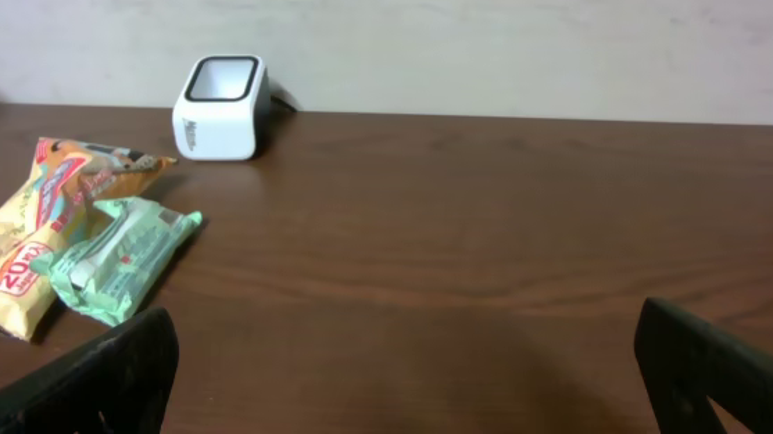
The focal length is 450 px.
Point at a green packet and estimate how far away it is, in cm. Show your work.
Position in the image: (102, 273)
Opposite edges: (66, 304), (163, 207)
Apparent size = √((163 − 66)² + (304 − 207)²) = 137 px
Real size ≈ 9.6 cm
Depth = focal length × real size / apparent size = 450 × 9.6 / 137 = 31.5 cm
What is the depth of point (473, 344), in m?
0.288
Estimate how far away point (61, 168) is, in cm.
36.6
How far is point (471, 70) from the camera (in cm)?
57.3
